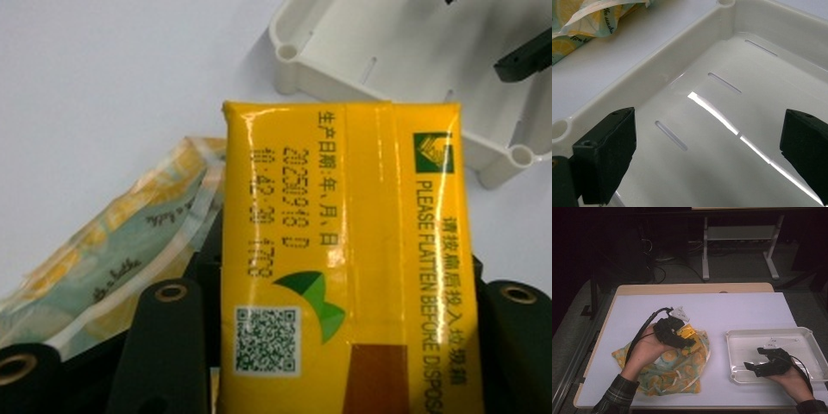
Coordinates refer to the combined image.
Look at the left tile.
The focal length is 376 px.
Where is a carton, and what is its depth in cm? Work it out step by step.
Location: (344, 240)
Edge pixels: (223, 258), (471, 258)
Span in pixels = 471 - 223 = 248 px
Actual span: about 4.7 cm
Depth = focal length * actual span / span in pixels = 376 * 4.7 / 248 = 7.1 cm
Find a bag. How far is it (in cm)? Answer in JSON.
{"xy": [90, 254], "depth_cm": 17.0}
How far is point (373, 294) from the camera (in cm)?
6.9
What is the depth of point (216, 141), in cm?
22.9
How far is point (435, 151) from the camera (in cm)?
7.2
